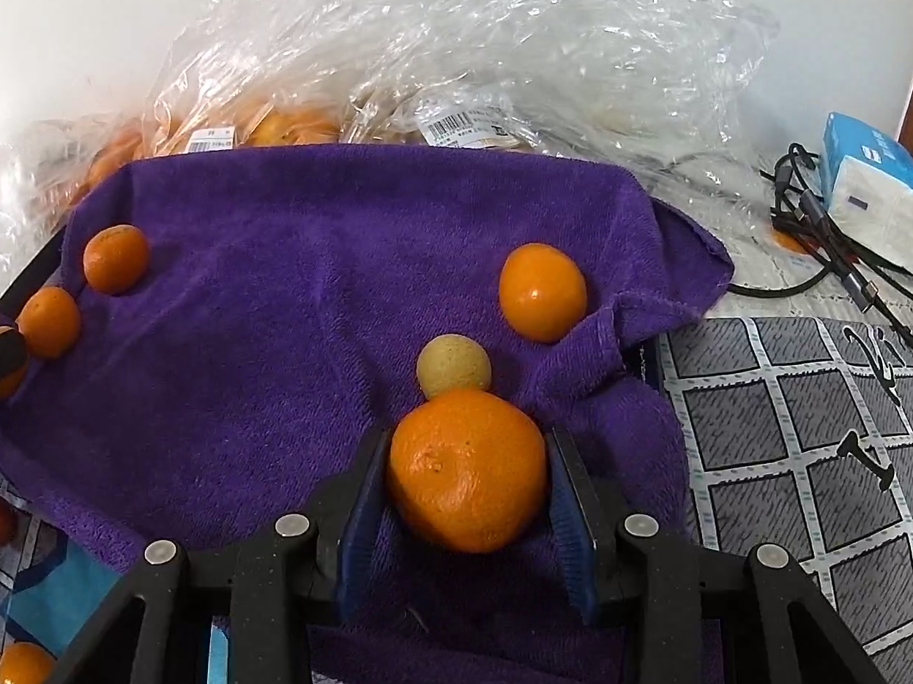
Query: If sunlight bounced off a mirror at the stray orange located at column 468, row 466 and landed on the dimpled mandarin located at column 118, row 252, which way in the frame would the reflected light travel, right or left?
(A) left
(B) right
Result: (A) left
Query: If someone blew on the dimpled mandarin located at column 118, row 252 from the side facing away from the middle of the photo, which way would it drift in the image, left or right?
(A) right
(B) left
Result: (A) right
